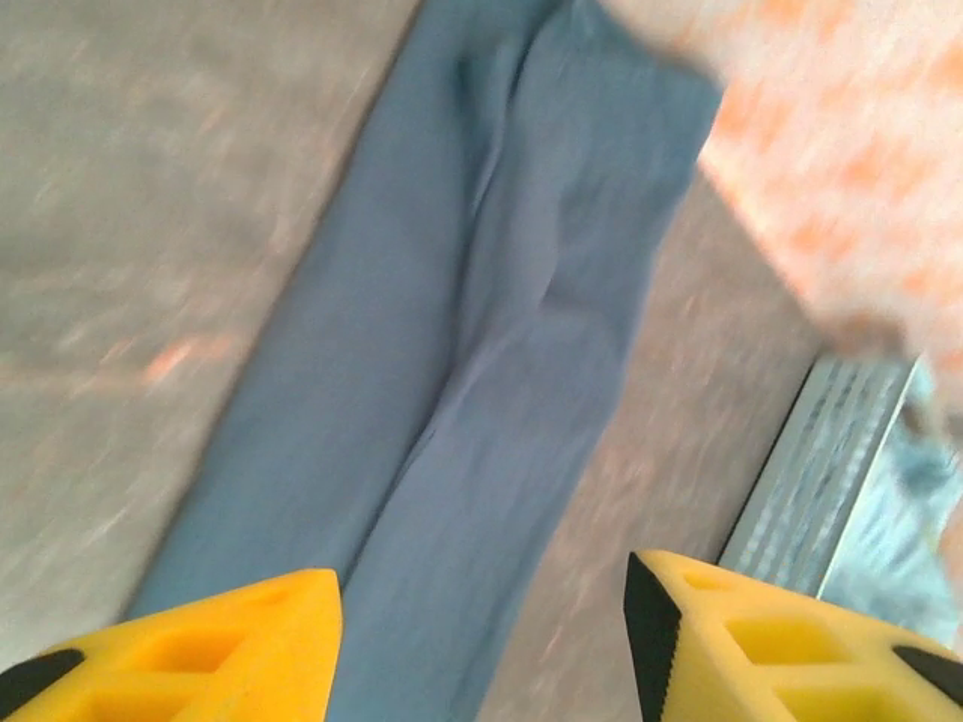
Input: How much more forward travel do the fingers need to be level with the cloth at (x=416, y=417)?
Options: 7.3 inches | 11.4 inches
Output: 7.3 inches
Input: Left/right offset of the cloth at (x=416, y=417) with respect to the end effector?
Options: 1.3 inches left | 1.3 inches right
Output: 1.3 inches left
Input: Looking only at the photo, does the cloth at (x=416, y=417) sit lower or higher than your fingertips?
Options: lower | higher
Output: higher
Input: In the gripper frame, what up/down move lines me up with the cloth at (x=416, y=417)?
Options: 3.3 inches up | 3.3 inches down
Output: 3.3 inches down
